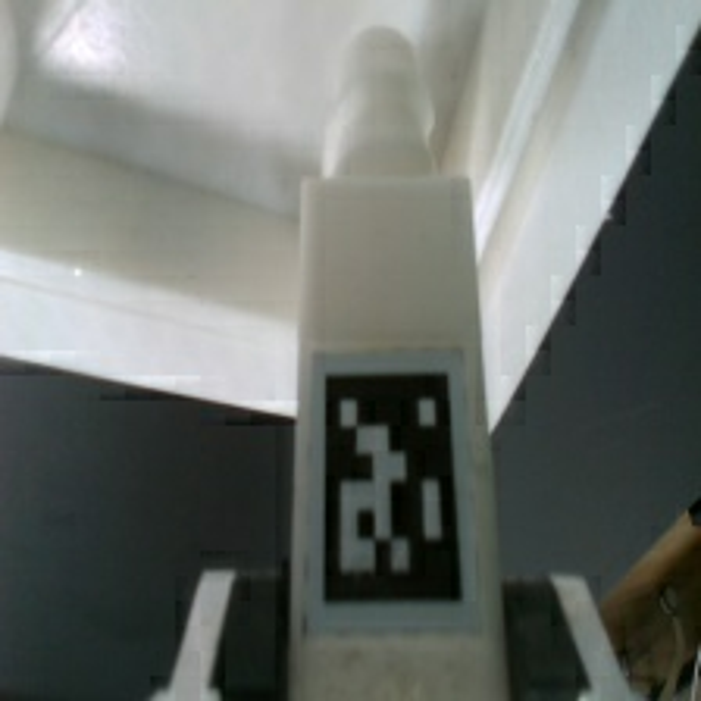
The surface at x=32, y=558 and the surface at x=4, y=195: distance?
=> 0.181 meters
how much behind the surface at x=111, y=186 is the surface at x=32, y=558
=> 0.127 meters
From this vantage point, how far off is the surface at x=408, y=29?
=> 0.132 meters
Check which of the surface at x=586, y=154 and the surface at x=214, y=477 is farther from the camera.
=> the surface at x=214, y=477
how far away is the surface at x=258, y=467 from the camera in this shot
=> 0.234 meters
